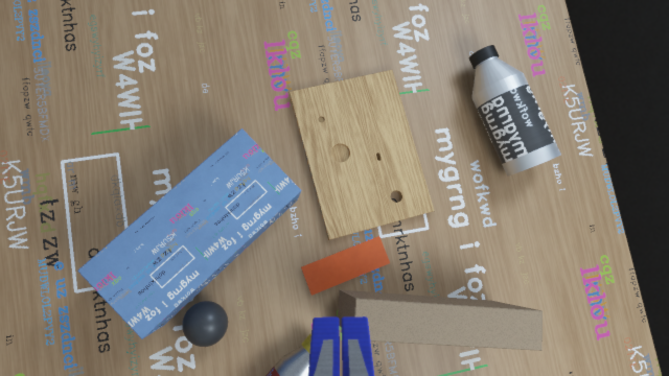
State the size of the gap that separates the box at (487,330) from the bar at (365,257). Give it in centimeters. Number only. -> 0.6
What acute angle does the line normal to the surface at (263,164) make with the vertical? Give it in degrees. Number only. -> 0
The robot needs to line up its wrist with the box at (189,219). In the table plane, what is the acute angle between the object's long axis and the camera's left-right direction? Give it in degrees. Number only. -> 44
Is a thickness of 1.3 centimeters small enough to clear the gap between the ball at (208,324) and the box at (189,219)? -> nope
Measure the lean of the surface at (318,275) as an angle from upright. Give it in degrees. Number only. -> 90
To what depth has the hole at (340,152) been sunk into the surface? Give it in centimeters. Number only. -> 0.6
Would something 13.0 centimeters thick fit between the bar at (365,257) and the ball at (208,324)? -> nope
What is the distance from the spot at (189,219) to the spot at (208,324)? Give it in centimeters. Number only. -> 10.2
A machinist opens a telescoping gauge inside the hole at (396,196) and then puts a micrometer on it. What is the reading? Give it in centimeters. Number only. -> 1.3
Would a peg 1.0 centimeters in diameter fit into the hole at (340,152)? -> yep
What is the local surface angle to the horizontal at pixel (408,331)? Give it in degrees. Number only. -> 0
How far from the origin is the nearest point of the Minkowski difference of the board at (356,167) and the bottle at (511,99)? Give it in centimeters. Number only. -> 7.8
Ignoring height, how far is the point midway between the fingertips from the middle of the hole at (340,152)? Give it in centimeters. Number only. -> 14.5
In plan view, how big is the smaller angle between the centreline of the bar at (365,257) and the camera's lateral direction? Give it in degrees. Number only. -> 21
